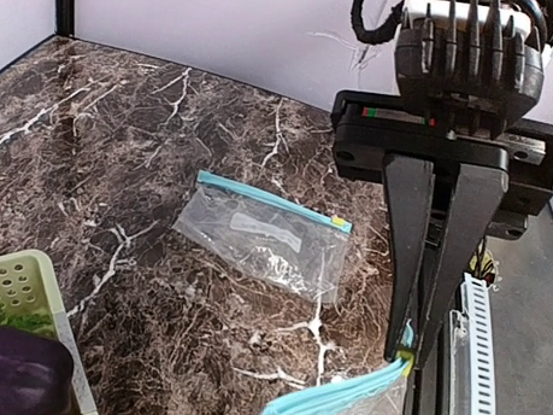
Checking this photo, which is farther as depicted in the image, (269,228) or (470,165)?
(269,228)

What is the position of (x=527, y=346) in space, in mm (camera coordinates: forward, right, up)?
(469, 344, -180)

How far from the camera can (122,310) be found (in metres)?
0.366

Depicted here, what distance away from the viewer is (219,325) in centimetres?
38.6

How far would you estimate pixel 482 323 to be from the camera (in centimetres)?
47.3

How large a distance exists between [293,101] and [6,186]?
0.477 metres

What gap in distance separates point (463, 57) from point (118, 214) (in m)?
0.423

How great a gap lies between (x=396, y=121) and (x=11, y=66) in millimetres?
697

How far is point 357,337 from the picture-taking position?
418 millimetres

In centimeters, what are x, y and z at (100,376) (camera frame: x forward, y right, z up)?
(31.6, -15.2, -14.7)

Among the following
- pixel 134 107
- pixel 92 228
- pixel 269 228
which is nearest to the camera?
pixel 92 228

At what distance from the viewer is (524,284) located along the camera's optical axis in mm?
551

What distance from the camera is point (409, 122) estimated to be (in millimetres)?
155

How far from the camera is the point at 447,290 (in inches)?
5.61

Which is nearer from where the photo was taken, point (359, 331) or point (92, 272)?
point (92, 272)

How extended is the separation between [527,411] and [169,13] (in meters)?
0.854

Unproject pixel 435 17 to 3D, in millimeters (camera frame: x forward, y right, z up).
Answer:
(88, 39, 46)

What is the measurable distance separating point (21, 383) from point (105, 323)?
0.554 feet

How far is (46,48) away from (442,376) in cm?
81.8

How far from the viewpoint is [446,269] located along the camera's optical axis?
14.3 centimetres

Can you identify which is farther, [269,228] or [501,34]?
[269,228]

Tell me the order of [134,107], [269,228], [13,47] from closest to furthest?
[269,228] < [134,107] < [13,47]

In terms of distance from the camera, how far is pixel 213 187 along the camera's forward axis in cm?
49.8
